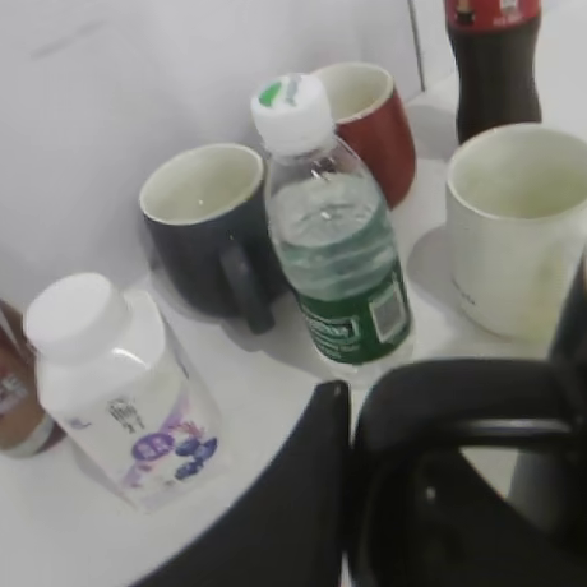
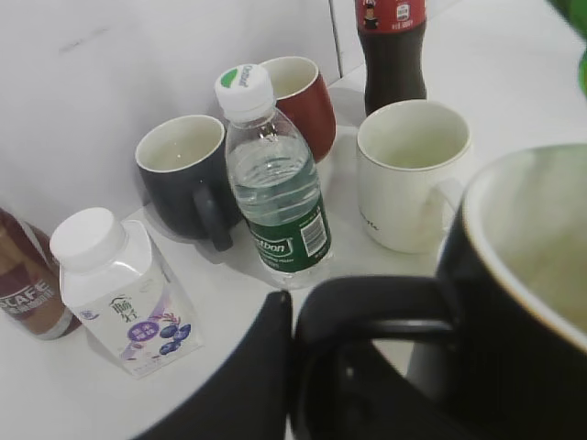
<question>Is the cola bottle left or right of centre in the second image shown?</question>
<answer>Right.</answer>
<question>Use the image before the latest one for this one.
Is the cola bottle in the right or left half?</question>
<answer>Right.</answer>
